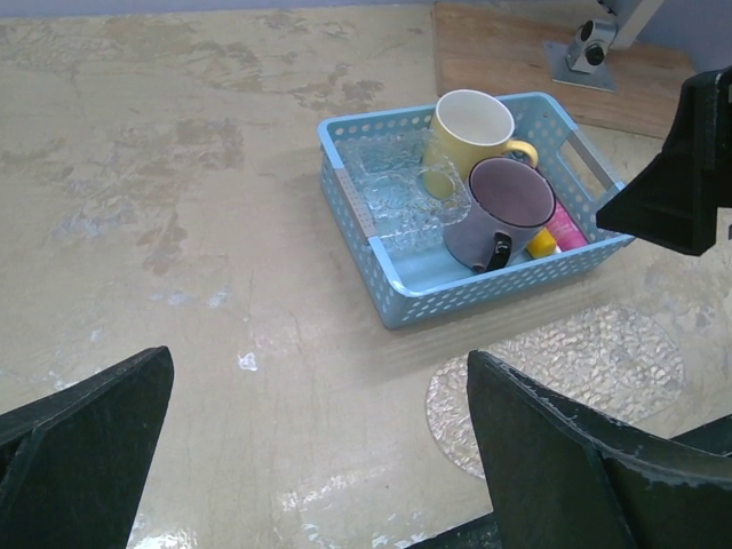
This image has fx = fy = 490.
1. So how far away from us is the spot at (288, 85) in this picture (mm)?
Somewhere near 632 mm.
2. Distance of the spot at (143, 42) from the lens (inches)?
24.4 in from the camera.
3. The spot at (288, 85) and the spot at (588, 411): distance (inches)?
I'd say 24.2 in.
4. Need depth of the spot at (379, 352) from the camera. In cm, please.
46.3 cm from the camera.
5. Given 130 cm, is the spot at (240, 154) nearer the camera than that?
Yep
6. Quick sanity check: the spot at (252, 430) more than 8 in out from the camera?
Yep
